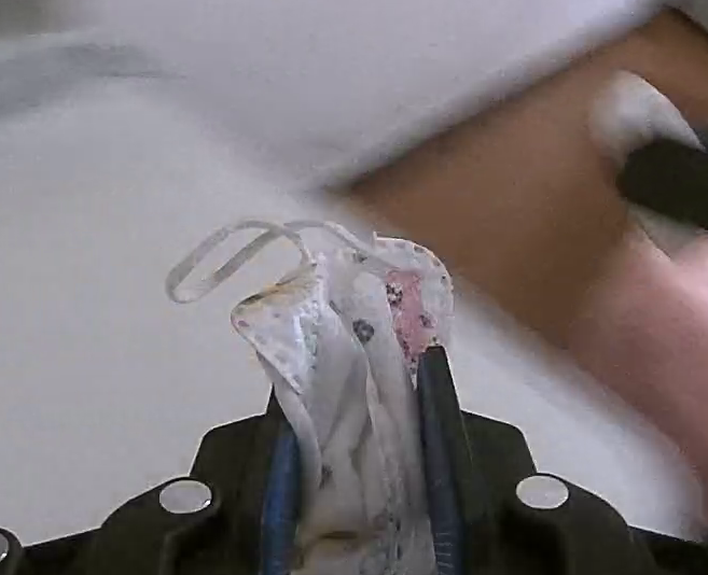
Any crumpled patterned face mask in view? Reply YES or NO. YES
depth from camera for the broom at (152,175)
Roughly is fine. This image doesn't seem to have a broom in it.
